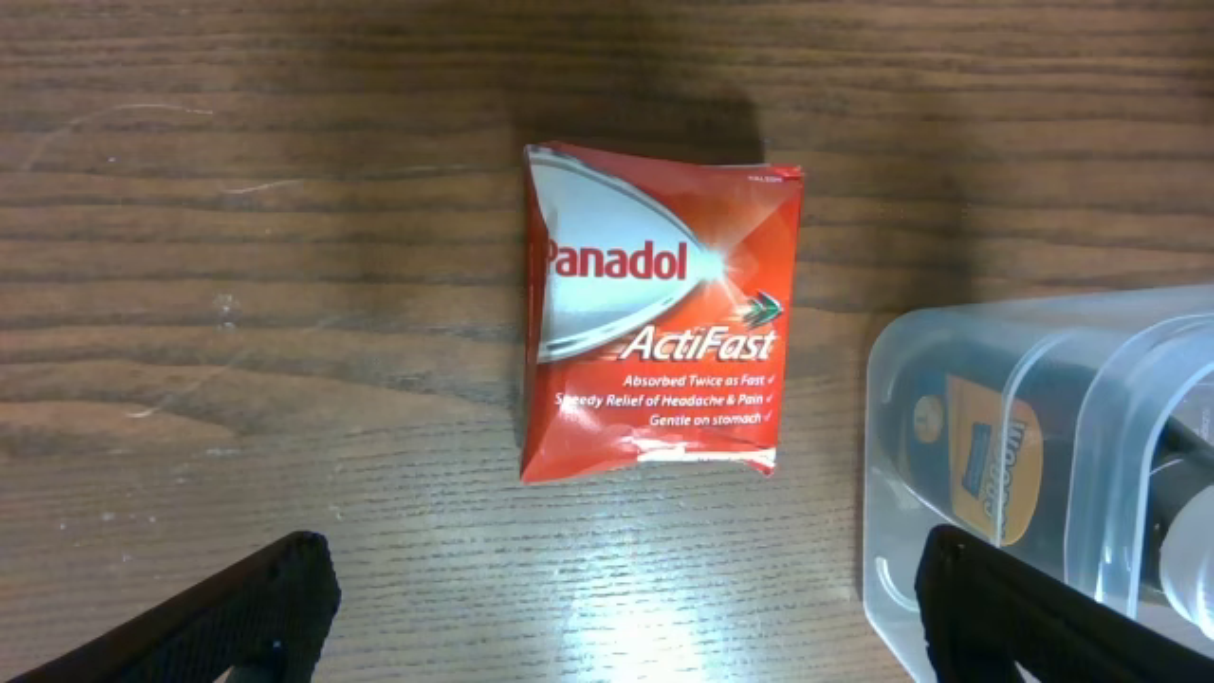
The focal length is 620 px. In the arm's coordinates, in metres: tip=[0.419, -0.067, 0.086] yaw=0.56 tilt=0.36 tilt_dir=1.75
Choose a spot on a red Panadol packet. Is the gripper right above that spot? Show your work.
Red Panadol packet: at (659, 236)
Going straight down, the gripper lands at: (574, 448)
Gap right in the picture ≈ 0.020 m
Gap up in the picture ≈ 0.052 m
Picture right, in the arm's axes = (cos(yaw), sin(yaw)) = (cos(0.56), sin(0.56)) = (0.847, 0.531)
Picture up, in the arm's axes = (-sin(yaw), cos(yaw)) = (-0.531, 0.847)
Move = gap right × picture right + gap up × picture up = 0.020 × (0.847, 0.531) + 0.052 × (-0.531, 0.847) = (-0.011, 0.055) m
New position = tip + move = (0.419, -0.067) + (-0.011, 0.055) = (0.408, -0.012) m
Length of the move = √((-0.011)² + 0.055²) = 0.056 m
Lined up (within 0.02 m)? 0.056 ≥ 0.02, so no
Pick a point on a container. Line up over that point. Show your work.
Container: at (1082, 380)
Going straight down, the gripper lands at: (574, 448)
Gap right in the picture ≈ 0.098 m
Gap up in the picture ≈ 0.023 m
Picture right, in the arm's axes = (cos(yaw), sin(yaw)) = (cos(0.56), sin(0.56)) = (0.847, 0.531)
Picture up, in the arm's axes = (-sin(yaw), cos(yaw)) = (-0.531, 0.847)
Move = gap right × picture right + gap up × picture up = 0.098 × (0.847, 0.531) + 0.023 × (-0.531, 0.847) = (0.071, 0.072) m
New position = tip + move = (0.419, -0.067) + (0.071, 0.072) = (0.490, 0.005) m
Length of the move = √(0.071² + 0.072²) = 0.101 m
Lined up to begin with (within 0.02 m)? 0.101 ≥ 0.02, so no
